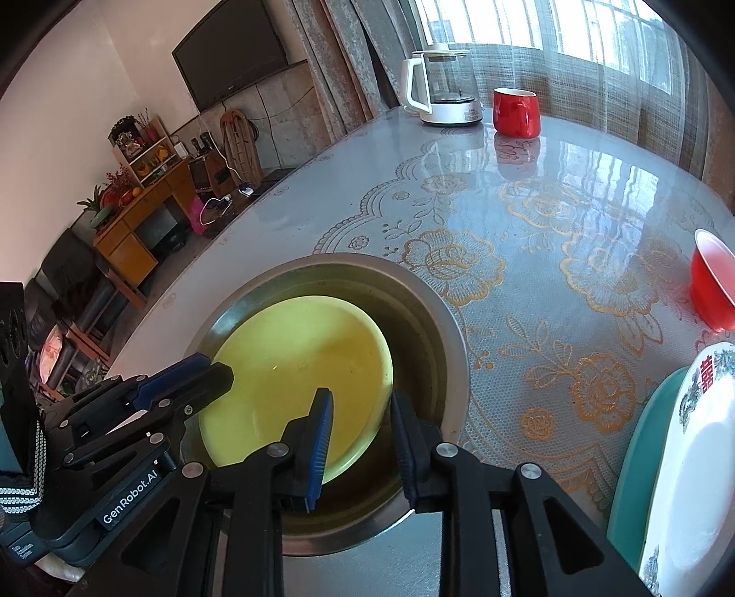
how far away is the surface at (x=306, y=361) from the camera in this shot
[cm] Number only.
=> 18.1
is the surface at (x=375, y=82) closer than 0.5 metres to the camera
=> no
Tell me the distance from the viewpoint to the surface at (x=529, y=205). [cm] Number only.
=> 25.3
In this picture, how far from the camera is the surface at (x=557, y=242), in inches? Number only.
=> 8.4
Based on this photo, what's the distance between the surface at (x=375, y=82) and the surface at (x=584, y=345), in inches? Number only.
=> 39.0
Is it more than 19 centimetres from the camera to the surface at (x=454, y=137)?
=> yes
